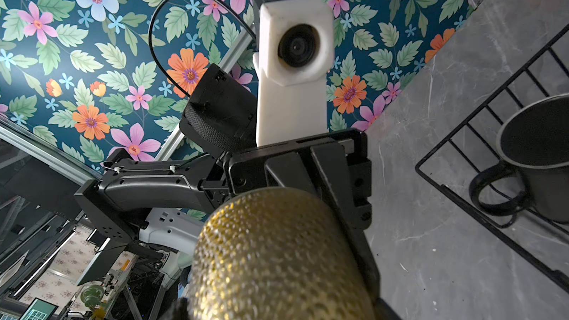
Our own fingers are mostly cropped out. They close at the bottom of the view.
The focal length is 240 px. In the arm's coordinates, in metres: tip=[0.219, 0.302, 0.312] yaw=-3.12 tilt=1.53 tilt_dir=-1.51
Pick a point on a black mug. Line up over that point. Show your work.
Black mug: at (556, 160)
Spot straight below the gripper: (276, 309)
Gap right in the picture ≈ 0.164 m
Gap up in the picture ≈ 0.118 m
Picture right, in the arm's axes = (cos(yaw), sin(yaw)) = (cos(-3.12), sin(-3.12)) = (-1.000, -0.022)
Picture up, in the arm's axes = (-sin(yaw), cos(yaw)) = (0.022, -1.000)
Move = gap right * picture right + gap up * picture up = 0.164 * (-1.000, -0.022) + 0.118 * (0.022, -1.000) = (-0.161, -0.122) m
Goal = tip + move = (0.219, 0.302) + (-0.161, -0.122) = (0.058, 0.180) m
Distance to move = sqrt((-0.161)^2 + (-0.122)^2) = 0.202 m
Lined up already (within 0.02 m)? 0.202 >= 0.02, so no
